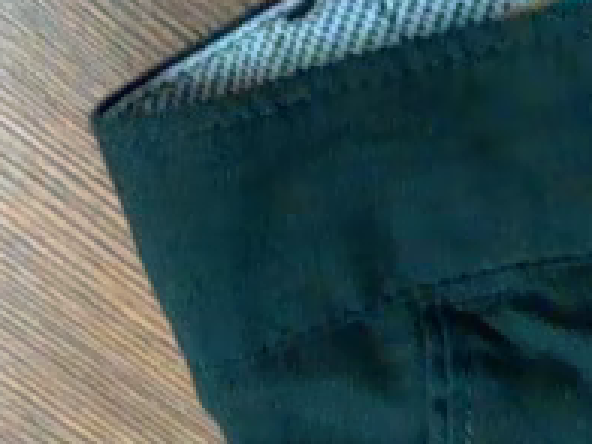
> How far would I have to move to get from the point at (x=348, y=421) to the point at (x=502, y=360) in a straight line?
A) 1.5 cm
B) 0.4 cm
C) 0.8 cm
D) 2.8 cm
D
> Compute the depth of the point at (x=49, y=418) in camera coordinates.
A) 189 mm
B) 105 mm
A
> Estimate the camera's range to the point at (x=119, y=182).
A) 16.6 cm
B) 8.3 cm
A
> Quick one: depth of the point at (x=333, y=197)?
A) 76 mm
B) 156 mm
B
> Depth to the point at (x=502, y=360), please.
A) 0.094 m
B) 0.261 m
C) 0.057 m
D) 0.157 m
D
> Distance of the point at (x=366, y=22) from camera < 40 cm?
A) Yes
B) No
A
